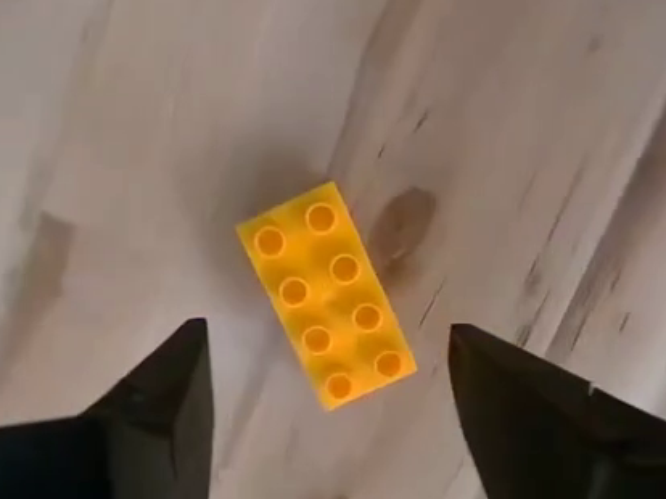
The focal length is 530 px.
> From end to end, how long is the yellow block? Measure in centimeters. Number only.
6.3
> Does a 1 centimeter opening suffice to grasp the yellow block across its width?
nope
